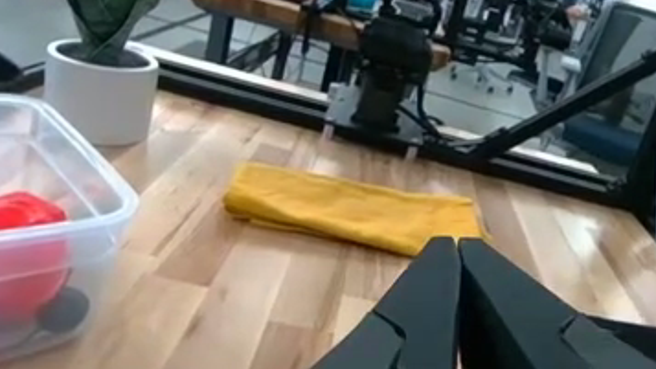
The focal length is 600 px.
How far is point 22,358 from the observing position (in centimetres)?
33.0

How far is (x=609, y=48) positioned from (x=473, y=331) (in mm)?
3530

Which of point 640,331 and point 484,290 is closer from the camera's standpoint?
point 484,290

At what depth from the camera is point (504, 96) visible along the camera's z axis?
14.976ft

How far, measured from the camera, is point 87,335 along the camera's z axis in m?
0.354

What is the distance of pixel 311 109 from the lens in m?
0.821

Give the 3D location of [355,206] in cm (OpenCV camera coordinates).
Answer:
(2.8, 2.0, 56.6)

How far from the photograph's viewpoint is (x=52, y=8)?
15.437 feet

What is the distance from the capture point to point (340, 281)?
17.94 inches

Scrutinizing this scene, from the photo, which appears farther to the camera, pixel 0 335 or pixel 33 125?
pixel 33 125

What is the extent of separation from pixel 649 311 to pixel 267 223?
1.156ft

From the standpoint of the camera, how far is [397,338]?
6.7 cm

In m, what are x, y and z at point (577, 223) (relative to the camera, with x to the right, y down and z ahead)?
(0.297, 0.046, 0.675)

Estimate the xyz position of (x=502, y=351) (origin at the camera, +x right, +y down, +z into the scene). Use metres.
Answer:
(0.022, 0.021, 0.072)

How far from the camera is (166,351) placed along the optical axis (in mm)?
354

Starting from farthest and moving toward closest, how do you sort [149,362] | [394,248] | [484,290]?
[394,248] > [149,362] > [484,290]

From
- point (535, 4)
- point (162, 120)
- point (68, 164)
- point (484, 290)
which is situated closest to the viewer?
point (484, 290)

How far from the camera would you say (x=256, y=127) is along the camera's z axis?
73.3 centimetres

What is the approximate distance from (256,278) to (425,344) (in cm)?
38.2

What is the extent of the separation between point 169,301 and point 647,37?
3.362m

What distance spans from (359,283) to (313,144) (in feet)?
0.968

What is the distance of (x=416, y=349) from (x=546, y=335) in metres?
0.016

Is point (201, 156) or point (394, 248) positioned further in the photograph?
point (201, 156)
